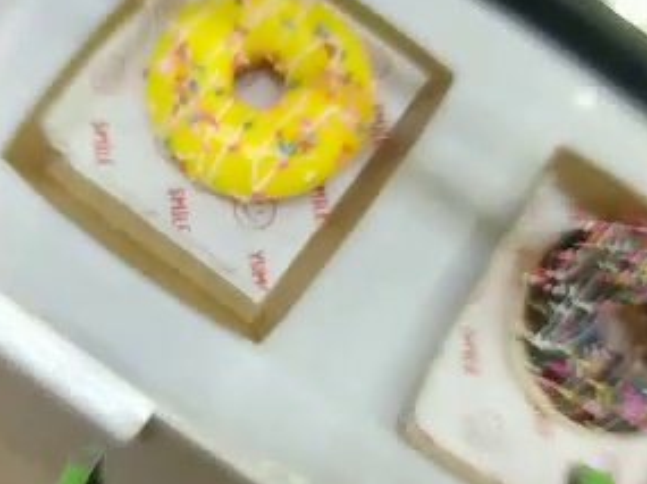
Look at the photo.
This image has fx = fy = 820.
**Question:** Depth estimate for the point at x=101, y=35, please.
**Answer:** Around 327 mm.

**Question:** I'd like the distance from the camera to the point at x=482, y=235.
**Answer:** Around 361 mm.

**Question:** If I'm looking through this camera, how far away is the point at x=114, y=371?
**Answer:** Around 327 mm.

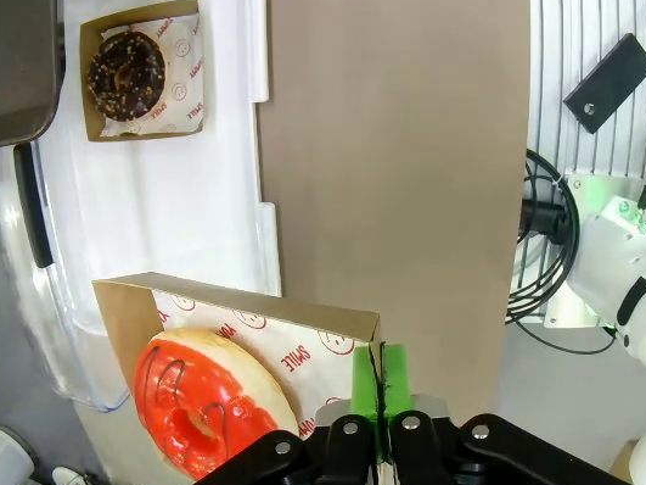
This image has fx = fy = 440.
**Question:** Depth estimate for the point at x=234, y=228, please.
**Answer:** Around 464 mm.

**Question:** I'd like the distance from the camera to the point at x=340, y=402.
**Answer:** Around 121 mm.

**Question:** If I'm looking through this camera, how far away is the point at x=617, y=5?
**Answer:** Around 440 mm.

